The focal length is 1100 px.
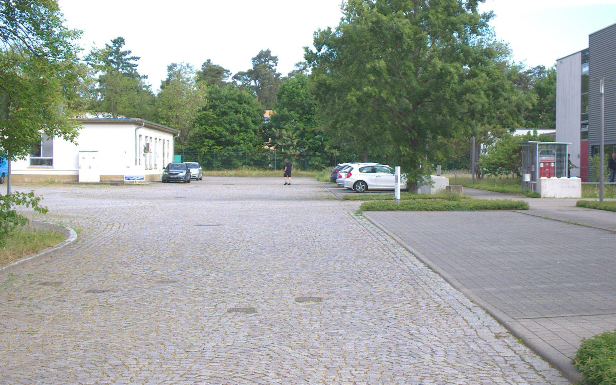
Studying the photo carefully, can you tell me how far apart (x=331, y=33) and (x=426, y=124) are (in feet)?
19.0

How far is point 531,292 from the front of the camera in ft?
44.0

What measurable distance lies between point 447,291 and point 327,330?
375 cm

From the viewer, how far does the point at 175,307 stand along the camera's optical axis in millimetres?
11991

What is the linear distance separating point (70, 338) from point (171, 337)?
0.91m

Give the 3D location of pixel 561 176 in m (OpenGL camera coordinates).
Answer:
(10.74, 0.49, -46.20)

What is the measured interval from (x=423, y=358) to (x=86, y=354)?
2.79 meters

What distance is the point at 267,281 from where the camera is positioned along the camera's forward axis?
1451 centimetres

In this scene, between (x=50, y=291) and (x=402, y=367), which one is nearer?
(x=402, y=367)

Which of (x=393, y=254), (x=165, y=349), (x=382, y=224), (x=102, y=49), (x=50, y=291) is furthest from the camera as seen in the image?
(x=382, y=224)

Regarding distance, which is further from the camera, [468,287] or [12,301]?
[468,287]

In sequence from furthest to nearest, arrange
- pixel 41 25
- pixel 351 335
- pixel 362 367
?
pixel 41 25 > pixel 351 335 > pixel 362 367

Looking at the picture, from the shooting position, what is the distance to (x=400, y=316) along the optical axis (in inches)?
448

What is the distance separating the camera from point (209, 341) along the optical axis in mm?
9818

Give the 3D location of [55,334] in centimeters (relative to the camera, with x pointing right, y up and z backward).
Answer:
(-229, -133, -1006)

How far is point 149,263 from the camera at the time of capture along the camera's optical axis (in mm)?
17058

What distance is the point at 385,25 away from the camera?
41942 mm

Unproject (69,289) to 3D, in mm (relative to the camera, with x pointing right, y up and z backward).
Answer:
(-2941, -1245, -13693)

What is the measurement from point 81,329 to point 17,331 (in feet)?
1.96

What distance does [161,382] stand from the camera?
789 cm

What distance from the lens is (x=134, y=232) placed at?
83.2 feet

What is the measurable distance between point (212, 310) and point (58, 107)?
5.47 m

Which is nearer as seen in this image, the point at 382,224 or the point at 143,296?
the point at 143,296
